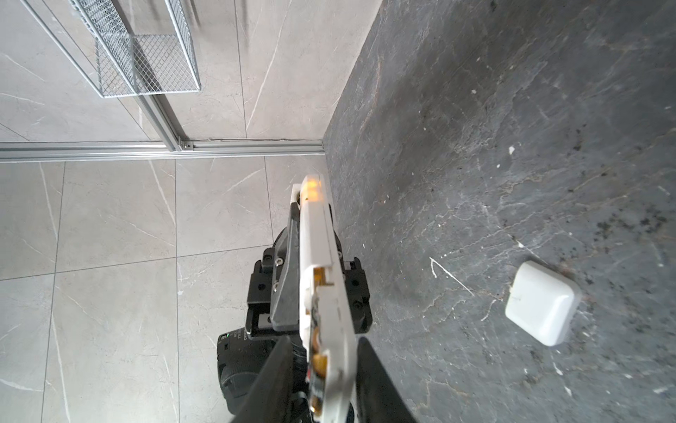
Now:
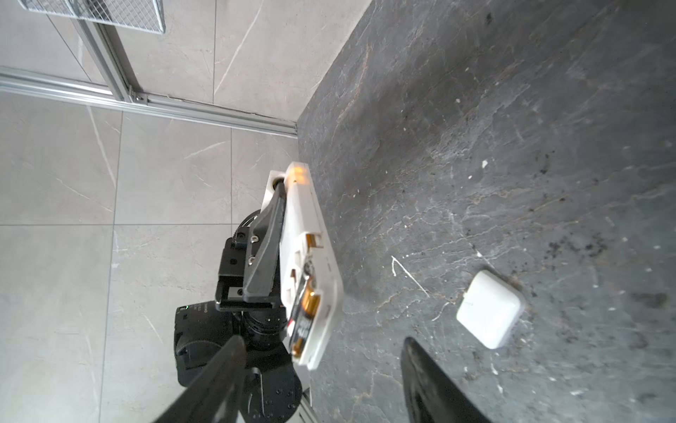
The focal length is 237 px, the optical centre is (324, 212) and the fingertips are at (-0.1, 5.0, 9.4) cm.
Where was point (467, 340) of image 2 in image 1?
[522, 339]
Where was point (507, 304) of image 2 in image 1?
[559, 296]
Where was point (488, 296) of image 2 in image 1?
[536, 288]
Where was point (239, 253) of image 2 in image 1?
[267, 277]
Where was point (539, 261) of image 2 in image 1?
[588, 245]
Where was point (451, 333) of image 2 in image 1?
[503, 332]
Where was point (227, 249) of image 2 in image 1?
[256, 274]
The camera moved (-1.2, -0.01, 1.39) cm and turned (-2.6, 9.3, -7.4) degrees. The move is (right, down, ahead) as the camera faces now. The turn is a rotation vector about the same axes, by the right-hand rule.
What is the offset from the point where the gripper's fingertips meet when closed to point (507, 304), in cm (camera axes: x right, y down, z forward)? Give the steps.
Same point in image 1: (559, 296)
Lens distortion: small
Without the rotation = (559, 296) rotated by (2.6, -9.3, 7.4) degrees = (480, 298)
Parallax in x = 480 - 507 = -27 px
Pixels from centre = 480 - 324 = 156 px
Depth = (focal length × move right - pixels from centre × move ahead) / parallax = (237 × (-1.2) - 156 × 1.39) / (-27) = (-284.4 - 216.84) / (-27) = -501.24 / (-27) = 18.6 cm
Right of the camera ≈ 14.5 cm
Down from the camera ≈ 6.8 cm
From the fingertips = (right, down, depth) - fingertips = (14.5, 6.8, 18.6) - (-0.1, 5.0, 9.4) = (14.6, 1.8, 9.2) cm
Between the fingers? no
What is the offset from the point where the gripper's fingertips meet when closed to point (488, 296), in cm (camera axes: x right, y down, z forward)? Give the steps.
Same point in image 1: (536, 288)
Lens distortion: small
Without the rotation = (536, 288) rotated by (2.6, -9.3, 7.4) degrees = (464, 289)
Parallax in x = 464 - 488 = -24 px
Pixels from centre = 464 - 324 = 140 px
Depth = (focal length × move right - pixels from centre × move ahead) / parallax = (237 × (-1.2) - 140 × 1.39) / (-24) = (-284.4 - 194.6) / (-24) = -479 / (-24) = 20.0 cm
Right of the camera ≈ 14.0 cm
Down from the camera ≈ 6.7 cm
From the fingertips = (right, down, depth) - fingertips = (14.0, 6.7, 20.0) - (-0.1, 5.0, 9.4) = (14.1, 1.7, 10.6) cm
Between the fingers? no
